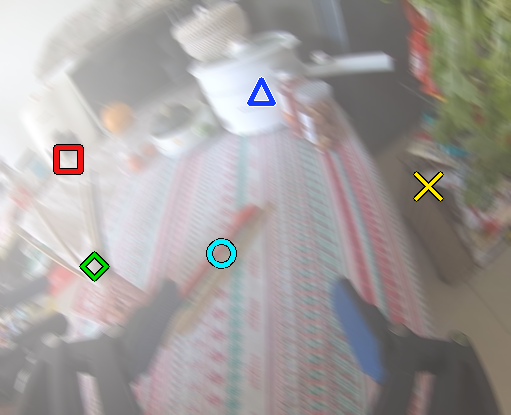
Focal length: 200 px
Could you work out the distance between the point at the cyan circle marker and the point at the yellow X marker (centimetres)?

43.5

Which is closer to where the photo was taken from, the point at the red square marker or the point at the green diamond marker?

point at the green diamond marker

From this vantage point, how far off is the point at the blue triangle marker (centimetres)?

41.0

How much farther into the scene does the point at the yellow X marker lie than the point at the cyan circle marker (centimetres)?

5.2

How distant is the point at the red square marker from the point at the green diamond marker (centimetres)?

58.2

